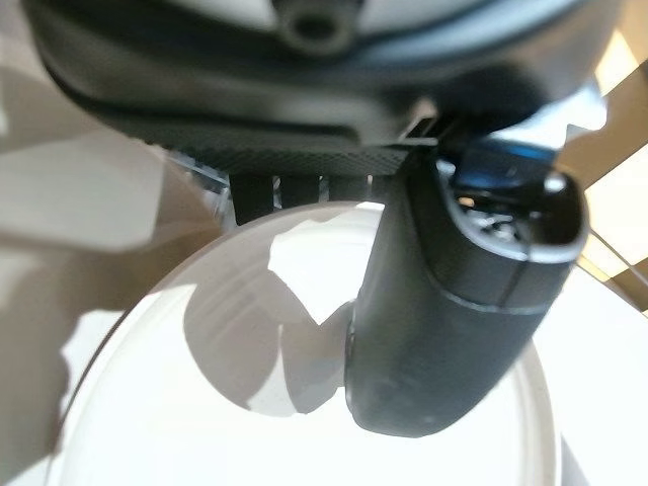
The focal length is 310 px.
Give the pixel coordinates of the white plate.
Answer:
(204,406)

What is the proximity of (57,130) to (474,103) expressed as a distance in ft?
0.497

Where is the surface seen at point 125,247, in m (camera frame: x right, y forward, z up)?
(-0.082, 0.121, 0.003)

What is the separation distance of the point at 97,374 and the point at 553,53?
135mm

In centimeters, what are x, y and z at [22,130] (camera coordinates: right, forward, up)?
(-11.7, 11.4, 4.7)

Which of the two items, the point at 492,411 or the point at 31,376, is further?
the point at 492,411

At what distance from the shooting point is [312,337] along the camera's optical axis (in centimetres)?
12.6

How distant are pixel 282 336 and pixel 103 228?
0.267 ft

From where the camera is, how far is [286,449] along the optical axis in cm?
11.9

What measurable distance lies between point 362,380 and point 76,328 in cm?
9.9

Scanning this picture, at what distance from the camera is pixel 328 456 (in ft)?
0.398

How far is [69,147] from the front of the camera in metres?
0.122

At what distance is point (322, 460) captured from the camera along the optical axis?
0.396 ft

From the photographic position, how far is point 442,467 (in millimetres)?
126

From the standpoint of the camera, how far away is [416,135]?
6.0cm

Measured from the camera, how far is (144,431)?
4.17 inches

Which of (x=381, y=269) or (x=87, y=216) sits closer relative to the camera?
(x=381, y=269)

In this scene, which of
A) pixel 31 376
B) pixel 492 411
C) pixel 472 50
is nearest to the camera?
pixel 472 50
